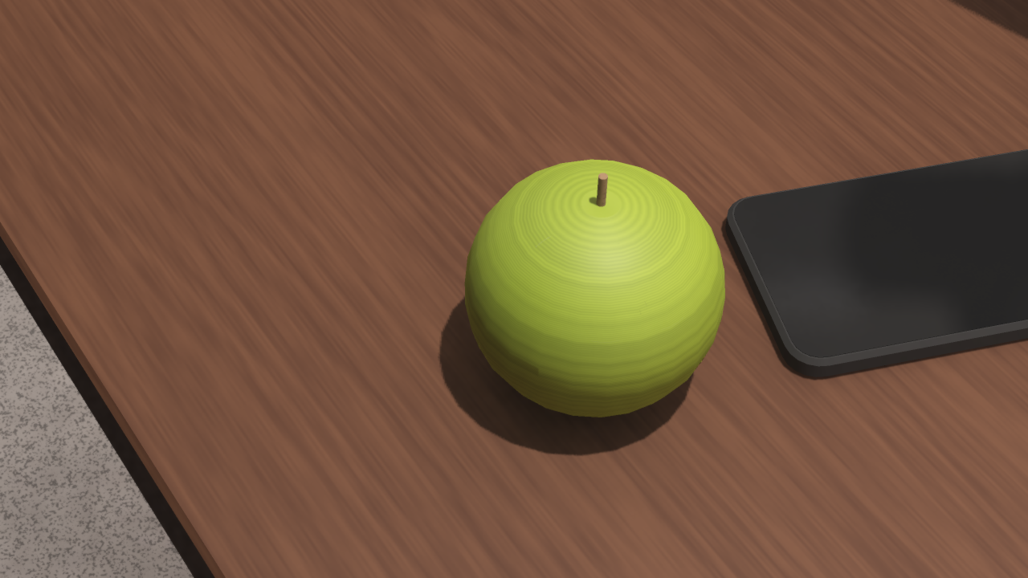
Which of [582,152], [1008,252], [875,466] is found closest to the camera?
[875,466]

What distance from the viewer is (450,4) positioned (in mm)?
623

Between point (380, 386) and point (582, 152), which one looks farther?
point (582, 152)

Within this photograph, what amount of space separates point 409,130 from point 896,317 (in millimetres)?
172

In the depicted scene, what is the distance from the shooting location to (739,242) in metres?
0.537

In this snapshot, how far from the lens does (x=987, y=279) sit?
0.527 meters

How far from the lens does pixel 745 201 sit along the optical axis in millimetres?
547

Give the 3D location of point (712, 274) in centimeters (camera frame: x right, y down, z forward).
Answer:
(5.4, -0.4, 47.0)

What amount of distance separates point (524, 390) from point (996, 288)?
0.502 ft

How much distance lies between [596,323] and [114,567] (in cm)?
79.6

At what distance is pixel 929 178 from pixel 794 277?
2.54 inches

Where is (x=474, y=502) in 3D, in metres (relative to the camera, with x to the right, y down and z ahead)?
(-0.011, 0.059, 0.479)

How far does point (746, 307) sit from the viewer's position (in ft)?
1.735

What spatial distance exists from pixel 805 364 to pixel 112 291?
0.686 feet

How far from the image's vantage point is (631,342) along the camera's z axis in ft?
1.496

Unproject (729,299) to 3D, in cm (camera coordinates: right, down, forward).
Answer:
(6.6, 0.3, 53.1)

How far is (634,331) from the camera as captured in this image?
0.455 metres

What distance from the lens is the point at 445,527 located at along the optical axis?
0.474 m

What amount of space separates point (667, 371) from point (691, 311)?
1.8 centimetres

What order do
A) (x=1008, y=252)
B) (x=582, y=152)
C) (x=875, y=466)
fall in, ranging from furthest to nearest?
(x=582, y=152) → (x=1008, y=252) → (x=875, y=466)

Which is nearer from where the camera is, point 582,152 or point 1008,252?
point 1008,252

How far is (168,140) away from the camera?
1.880ft

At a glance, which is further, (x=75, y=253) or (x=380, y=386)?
(x=75, y=253)
